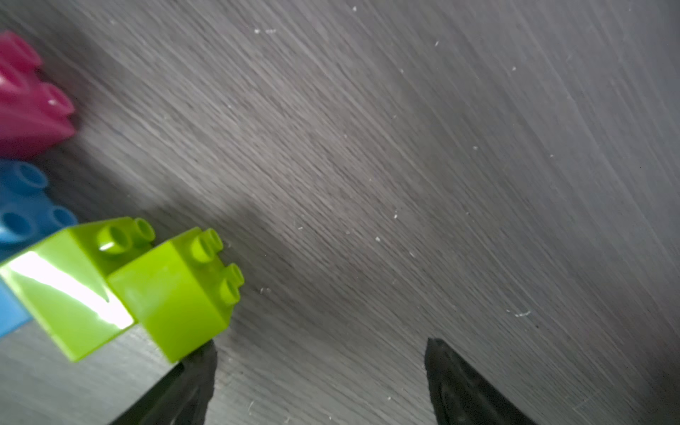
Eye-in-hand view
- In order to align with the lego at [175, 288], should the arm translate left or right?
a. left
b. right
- a.
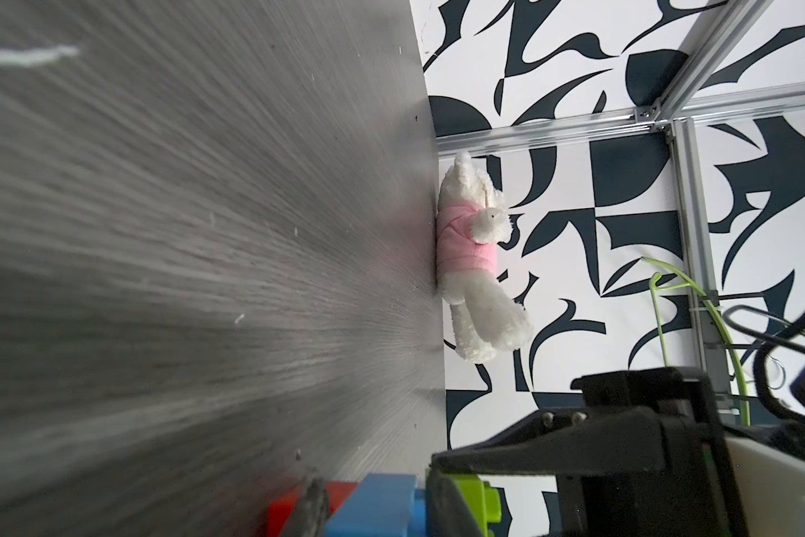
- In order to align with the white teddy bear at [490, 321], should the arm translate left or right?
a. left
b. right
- b.
